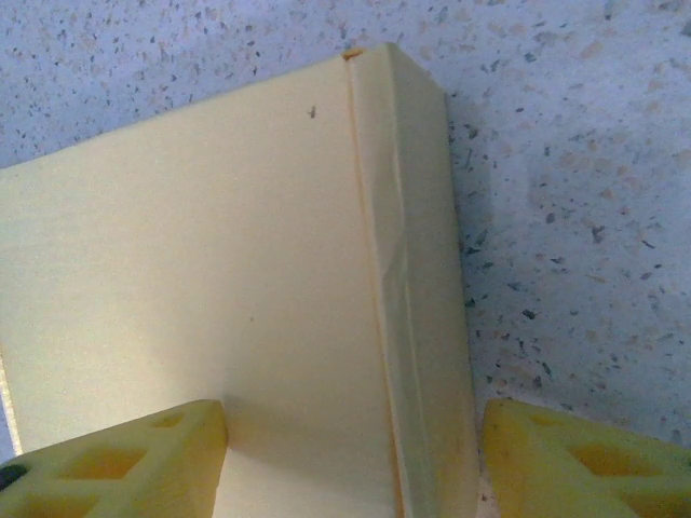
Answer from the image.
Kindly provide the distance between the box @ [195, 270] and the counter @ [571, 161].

It comes to 83 mm.

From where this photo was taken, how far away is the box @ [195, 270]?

About 88 mm from the camera.

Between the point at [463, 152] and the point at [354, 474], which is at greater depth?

The point at [463, 152] sits farther back.

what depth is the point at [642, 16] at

81 mm.

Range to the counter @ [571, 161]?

The depth is 90 mm.

